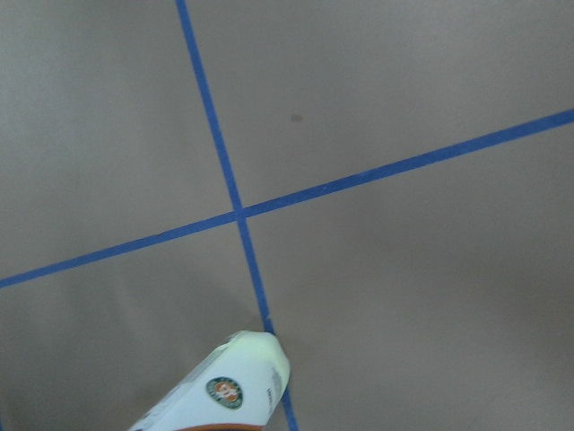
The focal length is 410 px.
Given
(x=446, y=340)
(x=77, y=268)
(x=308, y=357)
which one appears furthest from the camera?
(x=77, y=268)

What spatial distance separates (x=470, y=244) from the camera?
0.35 m

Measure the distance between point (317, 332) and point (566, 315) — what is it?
20.7 cm

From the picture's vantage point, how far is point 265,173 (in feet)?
1.29

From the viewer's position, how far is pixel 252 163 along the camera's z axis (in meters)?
0.40

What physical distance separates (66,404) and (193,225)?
0.926ft

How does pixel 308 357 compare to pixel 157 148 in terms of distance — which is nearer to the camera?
pixel 308 357

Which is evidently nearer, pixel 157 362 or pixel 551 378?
pixel 551 378

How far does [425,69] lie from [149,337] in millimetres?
382

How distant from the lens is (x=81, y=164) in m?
0.46

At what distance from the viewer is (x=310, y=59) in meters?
0.37

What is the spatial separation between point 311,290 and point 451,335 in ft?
0.42

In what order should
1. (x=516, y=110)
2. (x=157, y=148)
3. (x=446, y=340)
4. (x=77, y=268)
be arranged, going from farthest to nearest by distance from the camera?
(x=77, y=268)
(x=157, y=148)
(x=446, y=340)
(x=516, y=110)

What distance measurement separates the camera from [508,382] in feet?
1.14

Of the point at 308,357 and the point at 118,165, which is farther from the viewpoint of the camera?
the point at 118,165

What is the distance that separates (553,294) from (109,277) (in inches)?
16.90

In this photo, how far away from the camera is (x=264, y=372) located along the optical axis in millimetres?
346

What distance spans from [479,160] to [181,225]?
28.5cm

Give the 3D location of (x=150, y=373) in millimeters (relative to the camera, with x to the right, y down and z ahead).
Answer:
(-150, 175, 453)

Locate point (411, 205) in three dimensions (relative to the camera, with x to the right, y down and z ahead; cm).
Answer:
(10.7, -0.8, 35.7)

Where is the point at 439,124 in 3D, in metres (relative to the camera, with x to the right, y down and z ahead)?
(0.127, -0.075, 0.345)

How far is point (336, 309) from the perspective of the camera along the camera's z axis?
15.13 inches

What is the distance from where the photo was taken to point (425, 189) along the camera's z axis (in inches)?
13.88
